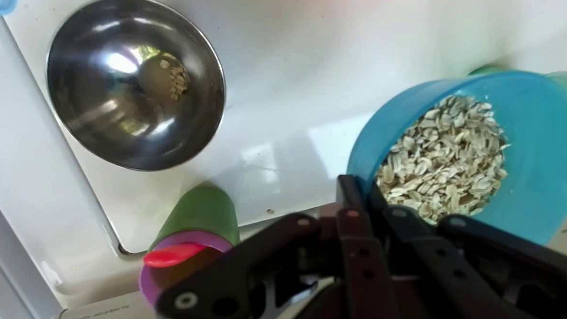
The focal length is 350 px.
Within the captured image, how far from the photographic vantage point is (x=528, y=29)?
31.4 centimetres

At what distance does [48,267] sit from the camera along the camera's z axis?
1.208 ft

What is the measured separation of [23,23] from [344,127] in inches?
11.03

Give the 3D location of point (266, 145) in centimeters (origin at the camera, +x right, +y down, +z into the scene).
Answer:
(-1.6, -1.3, 33.4)

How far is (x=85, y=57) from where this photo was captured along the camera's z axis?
25.5 centimetres

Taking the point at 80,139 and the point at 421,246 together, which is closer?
the point at 421,246

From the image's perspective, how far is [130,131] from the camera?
0.930ft

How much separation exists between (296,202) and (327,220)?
0.233 meters

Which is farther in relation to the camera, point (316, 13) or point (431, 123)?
point (316, 13)

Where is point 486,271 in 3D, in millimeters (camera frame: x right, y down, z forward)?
(63, 35, 108)

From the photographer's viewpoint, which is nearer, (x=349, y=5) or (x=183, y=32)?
(x=183, y=32)

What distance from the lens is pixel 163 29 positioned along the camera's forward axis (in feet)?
0.873

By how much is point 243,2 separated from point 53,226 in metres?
0.283

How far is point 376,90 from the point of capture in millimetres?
322

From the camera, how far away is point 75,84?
0.259 m

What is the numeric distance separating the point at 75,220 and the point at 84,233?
1.6 centimetres

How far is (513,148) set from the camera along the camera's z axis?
0.189 m

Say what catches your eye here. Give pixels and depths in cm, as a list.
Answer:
- blue bowl (545,152): 17.6 cm
